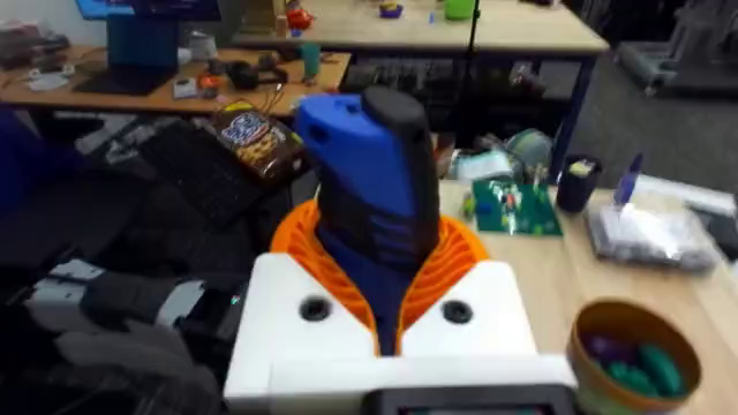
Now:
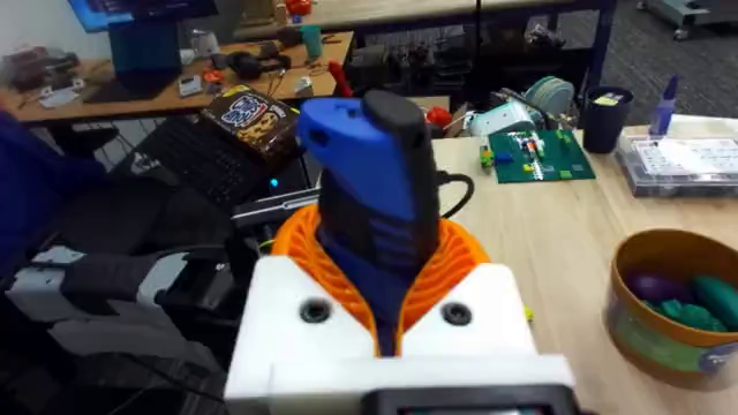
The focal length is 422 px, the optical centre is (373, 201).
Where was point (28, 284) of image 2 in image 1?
[46, 295]
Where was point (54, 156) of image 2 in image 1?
[35, 141]
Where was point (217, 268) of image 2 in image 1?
[232, 301]
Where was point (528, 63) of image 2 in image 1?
[511, 104]
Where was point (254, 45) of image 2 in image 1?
[252, 54]
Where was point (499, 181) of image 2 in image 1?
[479, 229]
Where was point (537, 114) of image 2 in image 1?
[517, 165]
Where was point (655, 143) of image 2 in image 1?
[618, 210]
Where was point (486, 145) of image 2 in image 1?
[469, 191]
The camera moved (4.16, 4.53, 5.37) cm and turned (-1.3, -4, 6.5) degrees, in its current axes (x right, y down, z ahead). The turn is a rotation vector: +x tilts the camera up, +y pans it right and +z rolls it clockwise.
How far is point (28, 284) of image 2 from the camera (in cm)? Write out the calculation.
Match in image 1: (46, 295)
Lens distortion: small
Corrected for the turn = (46, 295) rotated by (1.3, 4, -6.5) degrees = (104, 314)
Shift in x = 104 - 28 = 76 px
Pixels from centre = 104 - 373 = -269 px
Depth = (focal length × move right - pixels from centre × move ahead) / shift = (422 × 4.16 - (-269) × 5.37) / 76 = (1755.52 - (-1444.53)) / 76 = 3200.05 / 76 = 42.1 cm
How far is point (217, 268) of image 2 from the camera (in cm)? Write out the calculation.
Match in image 1: (232, 301)
Lens distortion: small
Corrected for the turn = (232, 301) rotated by (1.3, 4, -6.5) degrees = (276, 302)
Shift in x = 276 - 217 = 59 px
Pixels from centre = 276 - 373 = -97 px
Depth = (focal length × move right - pixels from centre × move ahead) / shift = (422 × 4.16 - (-97) × 5.37) / 59 = (1755.52 - (-520.89)) / 59 = 2276.41 / 59 = 38.6 cm
